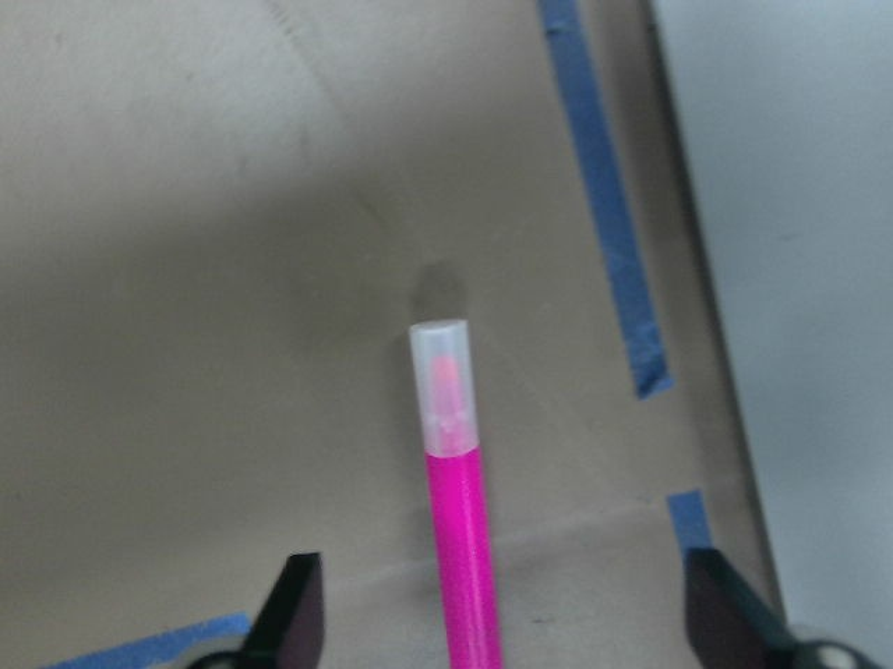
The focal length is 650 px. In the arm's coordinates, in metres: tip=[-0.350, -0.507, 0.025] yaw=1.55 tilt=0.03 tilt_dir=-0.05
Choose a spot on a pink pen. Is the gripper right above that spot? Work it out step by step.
Pink pen: pixel (461, 528)
Spot straight below the gripper: (493, 520)
Offset right in the image: about -0.010 m
Offset up in the image: about 0.001 m
Image right, in the arm's axes = (cos(yaw), sin(yaw)) = (cos(1.55), sin(1.55)) = (0.021, 1.000)
Image up, in the arm's axes = (-sin(yaw), cos(yaw)) = (-1.000, 0.021)
Move = offset right * image right + offset up * image up = -0.010 * (0.021, 1.000) + 0.001 * (-1.000, 0.021) = (-0.001, -0.010) m
New position = tip + move = (-0.350, -0.507) + (-0.001, -0.010) = (-0.351, -0.517) m
Length of the move = sqrt((-0.001)^2 + (-0.010)^2) = 0.010 m
Lined up (within 0.02 m)? 0.010 < 0.02, so yes
